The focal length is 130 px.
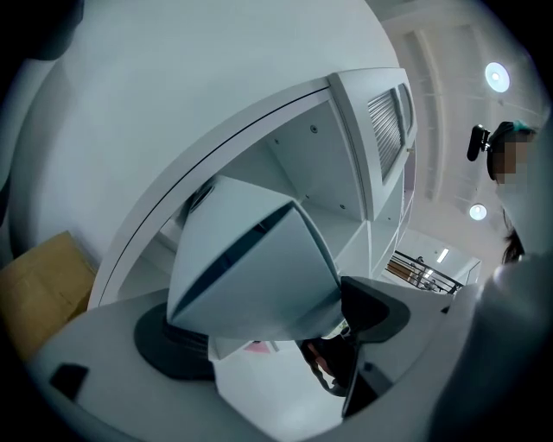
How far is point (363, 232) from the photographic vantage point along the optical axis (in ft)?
1.132

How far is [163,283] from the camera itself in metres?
0.269

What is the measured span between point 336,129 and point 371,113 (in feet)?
0.370

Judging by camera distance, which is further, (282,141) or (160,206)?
(282,141)

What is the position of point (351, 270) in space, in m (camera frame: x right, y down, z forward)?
(0.429, 0.303, 0.680)

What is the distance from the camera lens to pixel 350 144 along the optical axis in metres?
0.188

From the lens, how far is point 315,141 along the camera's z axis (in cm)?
22.2

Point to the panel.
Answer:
(250, 268)

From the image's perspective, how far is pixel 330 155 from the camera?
0.224m

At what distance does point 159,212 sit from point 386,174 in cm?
44.1

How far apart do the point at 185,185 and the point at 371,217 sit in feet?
1.186

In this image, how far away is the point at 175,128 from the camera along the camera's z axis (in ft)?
0.276

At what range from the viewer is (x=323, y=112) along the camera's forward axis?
0.531 ft

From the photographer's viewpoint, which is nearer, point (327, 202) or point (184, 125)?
point (184, 125)

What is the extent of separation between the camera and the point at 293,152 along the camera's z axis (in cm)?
30.2

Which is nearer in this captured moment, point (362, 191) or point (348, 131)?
point (348, 131)

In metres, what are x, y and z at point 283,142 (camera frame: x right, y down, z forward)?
(0.014, -0.191, 0.296)

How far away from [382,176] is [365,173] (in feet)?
0.327
